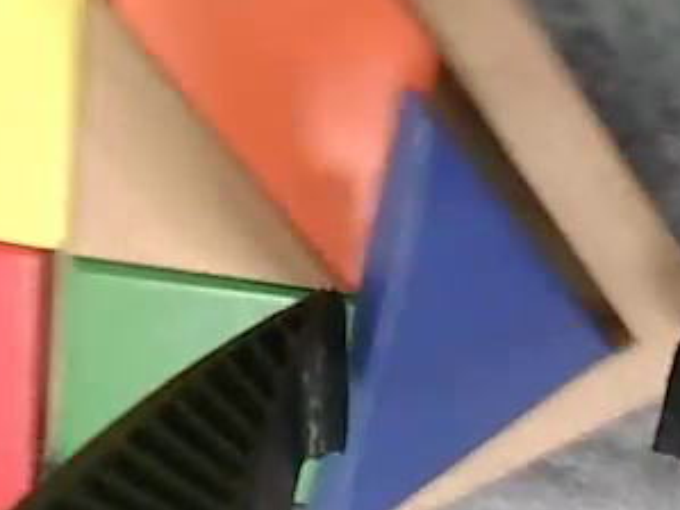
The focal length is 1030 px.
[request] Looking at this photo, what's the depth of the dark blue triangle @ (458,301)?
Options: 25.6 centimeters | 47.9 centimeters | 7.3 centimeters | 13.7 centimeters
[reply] 13.7 centimeters
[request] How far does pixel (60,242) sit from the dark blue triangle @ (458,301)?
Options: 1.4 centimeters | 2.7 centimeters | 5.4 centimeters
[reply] 5.4 centimeters
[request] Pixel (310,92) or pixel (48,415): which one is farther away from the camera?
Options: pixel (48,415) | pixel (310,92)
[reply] pixel (48,415)
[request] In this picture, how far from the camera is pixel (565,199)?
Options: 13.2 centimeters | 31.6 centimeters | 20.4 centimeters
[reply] 13.2 centimeters
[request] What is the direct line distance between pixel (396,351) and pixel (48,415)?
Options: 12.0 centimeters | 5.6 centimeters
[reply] 5.6 centimeters
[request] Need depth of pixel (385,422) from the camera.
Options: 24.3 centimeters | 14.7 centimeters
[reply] 14.7 centimeters
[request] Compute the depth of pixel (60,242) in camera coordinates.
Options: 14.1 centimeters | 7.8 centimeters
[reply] 14.1 centimeters
